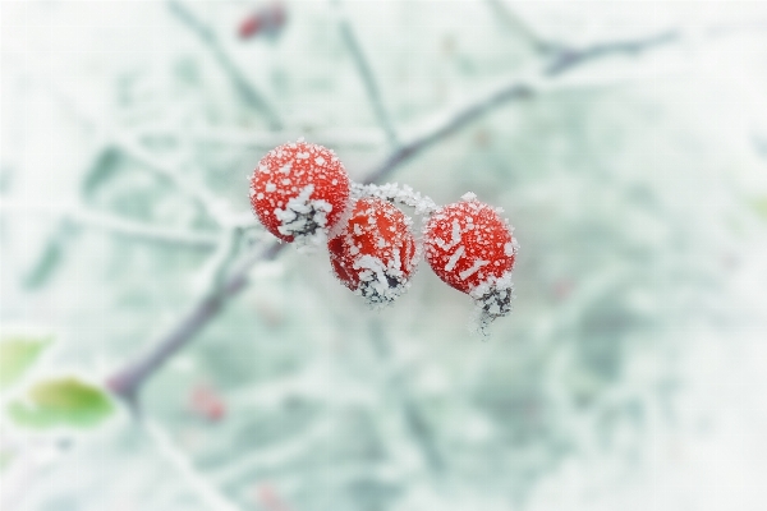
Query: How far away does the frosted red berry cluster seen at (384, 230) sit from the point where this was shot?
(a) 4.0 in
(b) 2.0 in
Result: a
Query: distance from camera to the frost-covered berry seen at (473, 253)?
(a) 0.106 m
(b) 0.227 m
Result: a
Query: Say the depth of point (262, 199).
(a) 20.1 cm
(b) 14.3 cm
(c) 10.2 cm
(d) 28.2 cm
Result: c
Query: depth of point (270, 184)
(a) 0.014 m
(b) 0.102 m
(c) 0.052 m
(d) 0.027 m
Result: b
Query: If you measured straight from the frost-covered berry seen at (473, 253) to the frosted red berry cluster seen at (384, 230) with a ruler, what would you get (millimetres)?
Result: 11 mm
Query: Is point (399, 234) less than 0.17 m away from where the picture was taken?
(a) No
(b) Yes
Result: b
